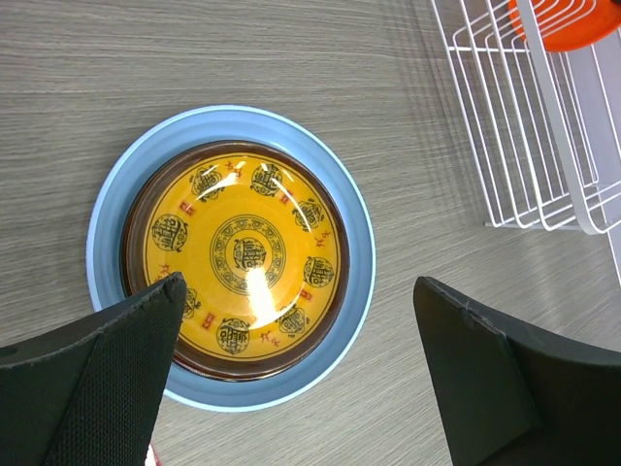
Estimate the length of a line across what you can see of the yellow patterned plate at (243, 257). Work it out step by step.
True size ≈ 15.3 cm
Edges: (169, 162), (307, 354)
Size in pixels = √((307 − 169)² + (354 − 162)²) = 236 px
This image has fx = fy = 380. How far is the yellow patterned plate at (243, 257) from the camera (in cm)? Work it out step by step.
Distance = focal length × true size ÷ size in pixels = 380 × 15.3 ÷ 236 = 24.6 cm
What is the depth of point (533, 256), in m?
0.466
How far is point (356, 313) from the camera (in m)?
0.285
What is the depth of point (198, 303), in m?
0.237
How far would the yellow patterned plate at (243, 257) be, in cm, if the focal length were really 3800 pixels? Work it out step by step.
Distance = focal length × true size ÷ size in pixels = 3800 × 15.3 ÷ 236 = 246.4 cm
